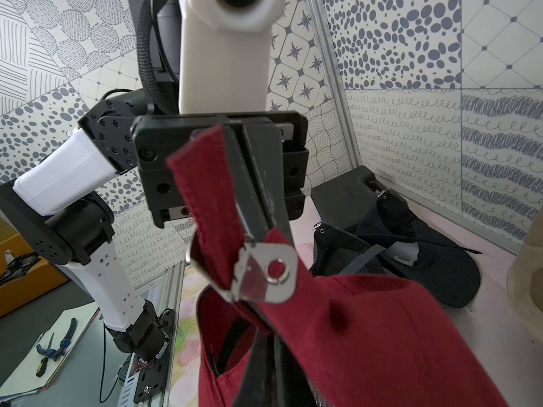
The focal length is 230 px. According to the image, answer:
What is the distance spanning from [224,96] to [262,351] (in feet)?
0.37

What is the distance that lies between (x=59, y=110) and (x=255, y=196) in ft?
2.53

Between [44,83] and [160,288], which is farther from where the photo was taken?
[160,288]

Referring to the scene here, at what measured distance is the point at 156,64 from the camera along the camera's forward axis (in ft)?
0.57

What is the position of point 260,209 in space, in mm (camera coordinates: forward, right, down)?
(91, -5, 2)

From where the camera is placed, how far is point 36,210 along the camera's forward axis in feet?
0.97

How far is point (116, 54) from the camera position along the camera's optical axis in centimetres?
57.2

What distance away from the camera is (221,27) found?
9.0cm

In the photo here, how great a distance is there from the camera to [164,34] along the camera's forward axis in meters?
0.16

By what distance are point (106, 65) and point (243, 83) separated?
0.67 meters

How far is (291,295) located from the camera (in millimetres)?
68

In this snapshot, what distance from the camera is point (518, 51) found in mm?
309

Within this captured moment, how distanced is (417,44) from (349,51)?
229mm

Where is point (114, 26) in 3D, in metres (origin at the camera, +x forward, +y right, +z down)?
(0.550, -0.388, -0.408)

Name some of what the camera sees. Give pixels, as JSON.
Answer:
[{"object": "metal buckle", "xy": [269, 278]}]

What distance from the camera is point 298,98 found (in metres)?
0.74

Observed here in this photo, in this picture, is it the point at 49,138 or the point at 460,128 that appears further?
the point at 49,138

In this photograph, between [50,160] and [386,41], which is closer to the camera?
[50,160]
